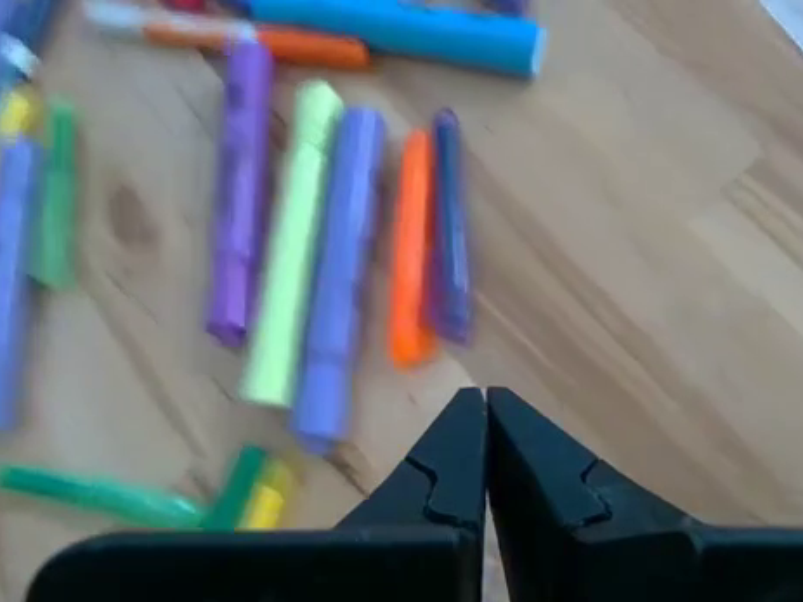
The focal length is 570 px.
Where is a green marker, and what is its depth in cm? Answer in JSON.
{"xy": [299, 207], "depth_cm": 19.8}
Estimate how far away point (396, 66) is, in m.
0.223
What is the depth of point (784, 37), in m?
0.200
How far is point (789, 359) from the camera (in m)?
0.174
